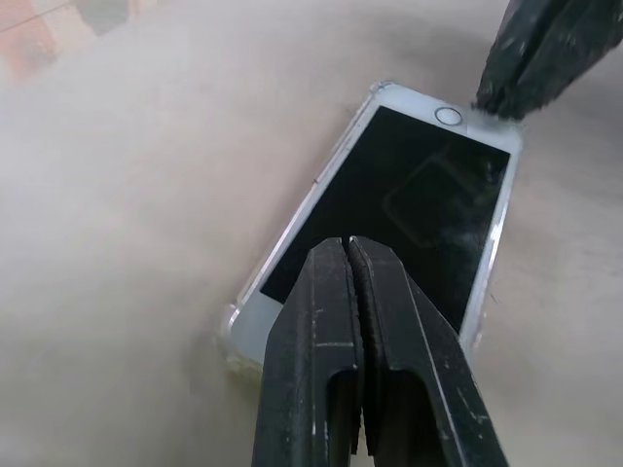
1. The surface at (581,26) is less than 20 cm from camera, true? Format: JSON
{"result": true}
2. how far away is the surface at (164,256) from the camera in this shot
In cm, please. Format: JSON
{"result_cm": 12.0}
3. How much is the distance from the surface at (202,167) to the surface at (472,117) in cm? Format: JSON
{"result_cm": 10.7}
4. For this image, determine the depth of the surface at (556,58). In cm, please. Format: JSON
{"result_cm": 12.1}
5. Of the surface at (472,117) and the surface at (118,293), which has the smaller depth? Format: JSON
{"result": "surface at (118,293)"}
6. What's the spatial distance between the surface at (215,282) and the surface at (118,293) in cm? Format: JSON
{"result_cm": 2.8}
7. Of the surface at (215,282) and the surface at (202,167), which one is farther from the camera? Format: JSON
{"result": "surface at (202,167)"}
